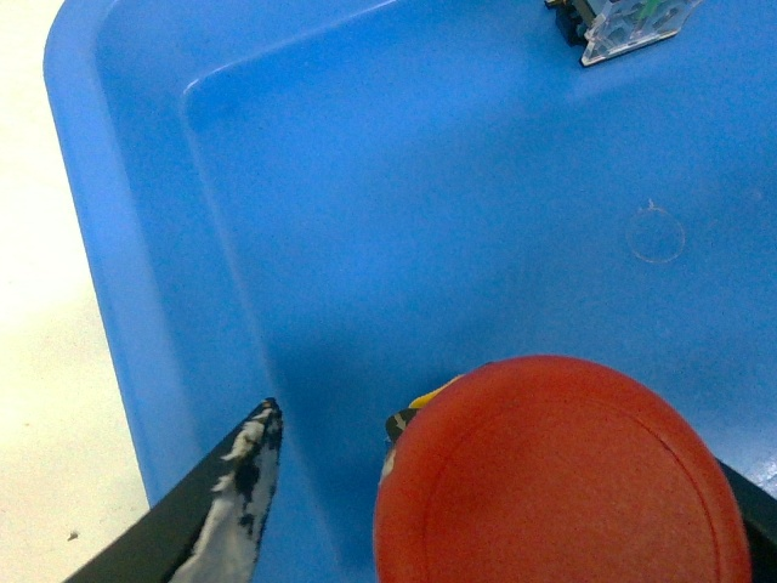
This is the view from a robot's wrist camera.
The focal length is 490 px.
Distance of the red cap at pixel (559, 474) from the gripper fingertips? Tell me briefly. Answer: Right now, the red cap at pixel (559, 474) is 1.9 in from the gripper tips.
